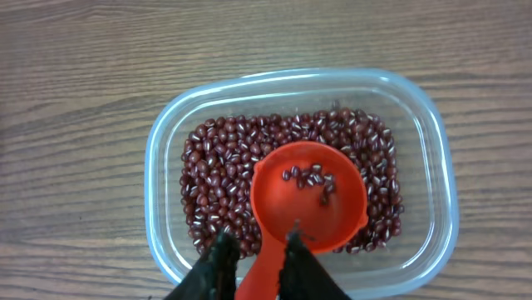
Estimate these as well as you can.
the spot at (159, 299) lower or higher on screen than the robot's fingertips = lower
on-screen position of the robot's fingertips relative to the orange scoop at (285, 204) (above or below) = below
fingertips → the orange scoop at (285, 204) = 7 cm
